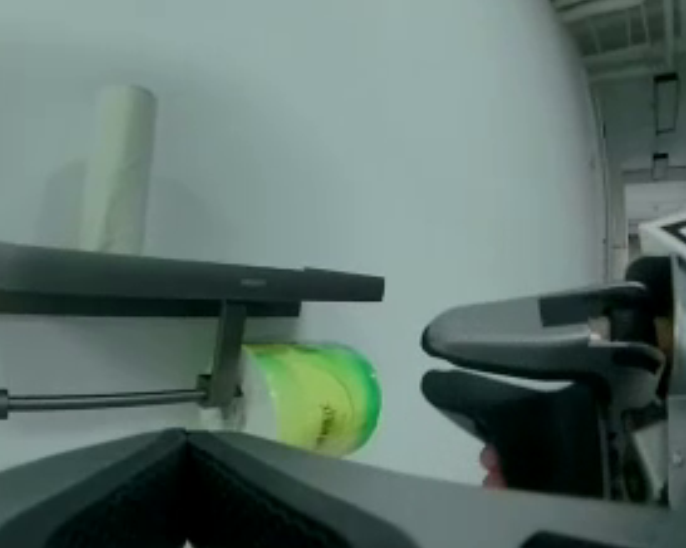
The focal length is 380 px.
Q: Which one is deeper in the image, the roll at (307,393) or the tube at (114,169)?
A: Between the tube at (114,169) and the roll at (307,393), the greater distance from the camera belongs to the roll.
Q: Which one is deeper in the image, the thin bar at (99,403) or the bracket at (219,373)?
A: Between the bracket at (219,373) and the thin bar at (99,403), the greater distance from the camera belongs to the bracket.
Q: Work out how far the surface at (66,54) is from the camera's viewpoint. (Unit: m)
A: The surface at (66,54) appears at a camera distance of 0.188 m.
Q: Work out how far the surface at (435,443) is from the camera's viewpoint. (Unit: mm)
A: In camera coordinates, the surface at (435,443) has a depth of 644 mm.
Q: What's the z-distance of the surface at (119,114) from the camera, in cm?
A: The surface at (119,114) lies at roughly 17.1 cm from the camera.
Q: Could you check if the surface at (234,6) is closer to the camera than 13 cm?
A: no
